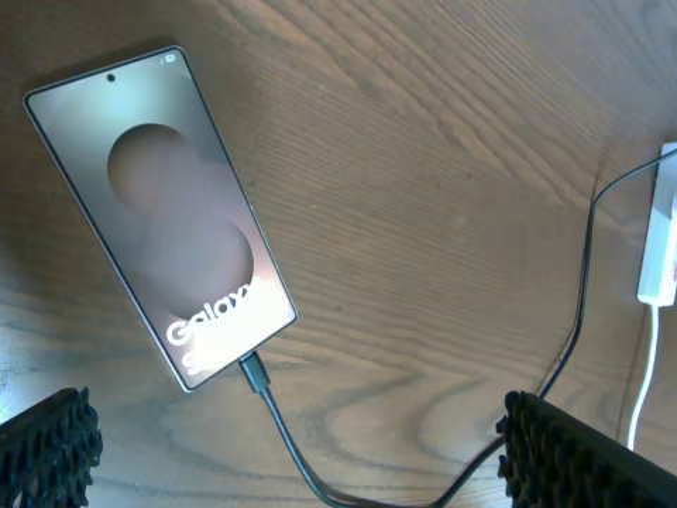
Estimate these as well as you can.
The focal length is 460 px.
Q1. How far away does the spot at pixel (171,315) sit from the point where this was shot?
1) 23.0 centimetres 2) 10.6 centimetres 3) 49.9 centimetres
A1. 1

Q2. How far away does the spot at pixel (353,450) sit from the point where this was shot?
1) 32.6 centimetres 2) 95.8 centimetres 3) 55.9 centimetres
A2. 1

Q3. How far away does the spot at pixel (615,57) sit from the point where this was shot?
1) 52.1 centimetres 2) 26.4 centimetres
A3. 1

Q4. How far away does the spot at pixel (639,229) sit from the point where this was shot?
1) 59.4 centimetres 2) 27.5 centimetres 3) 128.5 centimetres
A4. 1

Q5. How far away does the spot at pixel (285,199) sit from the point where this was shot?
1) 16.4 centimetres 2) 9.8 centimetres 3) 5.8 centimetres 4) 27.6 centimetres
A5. 4

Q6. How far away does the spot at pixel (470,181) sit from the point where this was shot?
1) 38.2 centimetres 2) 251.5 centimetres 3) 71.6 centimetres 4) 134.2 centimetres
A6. 1

